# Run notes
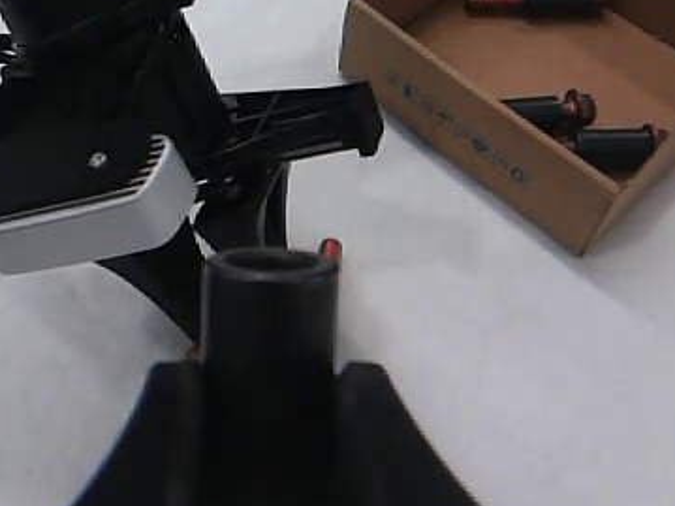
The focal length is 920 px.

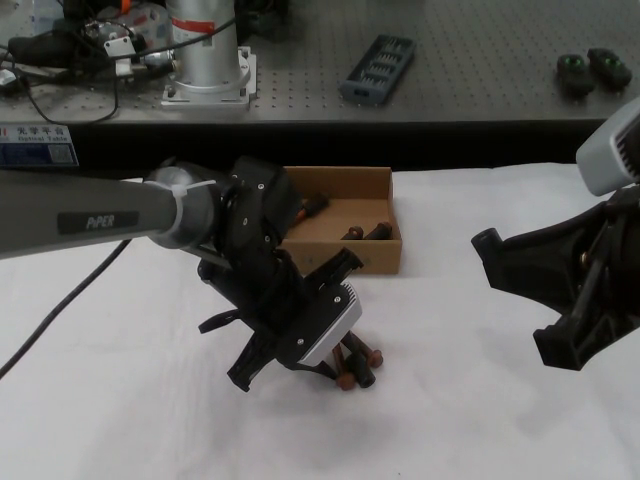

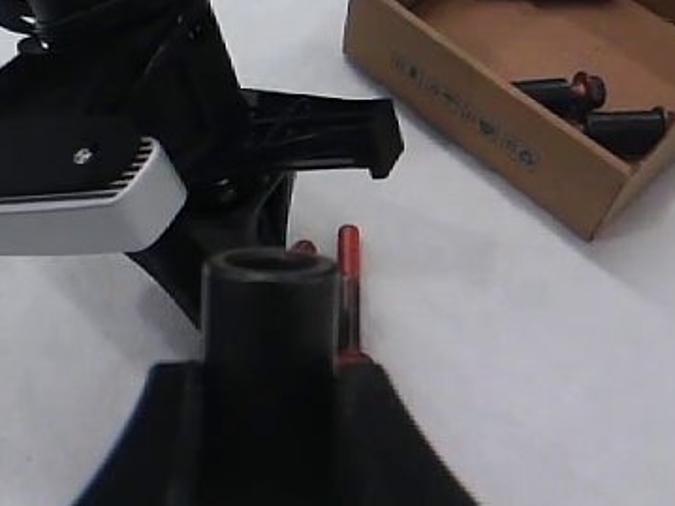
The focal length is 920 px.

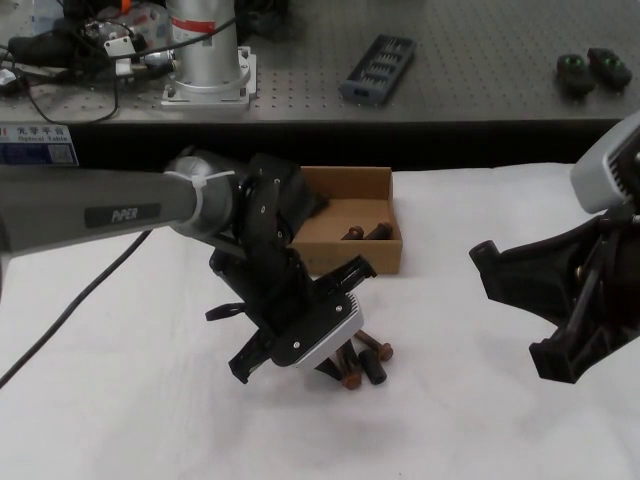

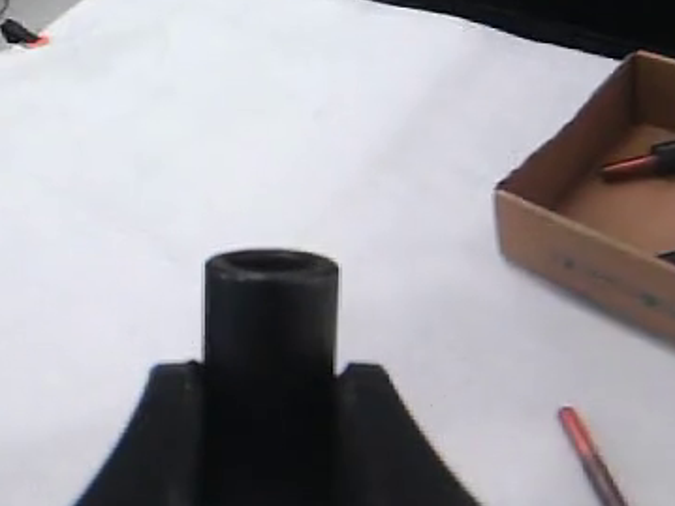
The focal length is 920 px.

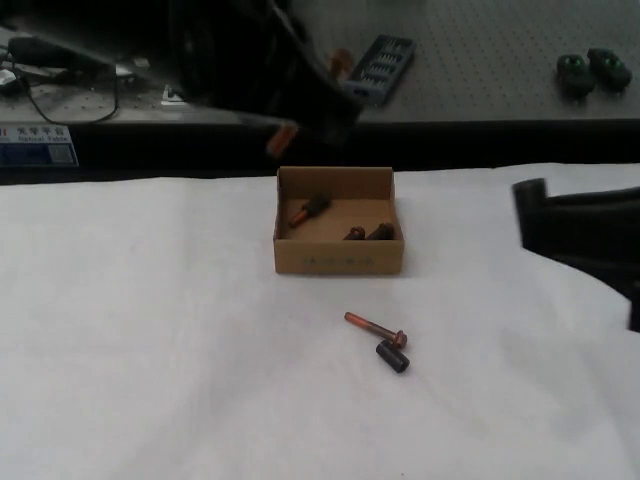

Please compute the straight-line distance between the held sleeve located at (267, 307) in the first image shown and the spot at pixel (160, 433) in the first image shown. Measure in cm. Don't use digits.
two centimetres
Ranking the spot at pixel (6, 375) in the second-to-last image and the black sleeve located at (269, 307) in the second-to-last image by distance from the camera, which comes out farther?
the spot at pixel (6, 375) in the second-to-last image
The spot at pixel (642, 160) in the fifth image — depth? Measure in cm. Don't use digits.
fifty-two centimetres
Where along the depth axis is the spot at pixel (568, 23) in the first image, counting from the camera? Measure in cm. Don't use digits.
forty-seven centimetres
